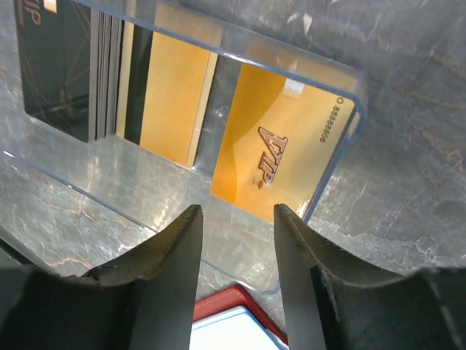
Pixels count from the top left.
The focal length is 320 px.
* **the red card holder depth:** 9.4 inches
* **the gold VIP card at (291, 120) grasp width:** 2.2 inches
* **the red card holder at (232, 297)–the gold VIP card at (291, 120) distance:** 5.9 inches
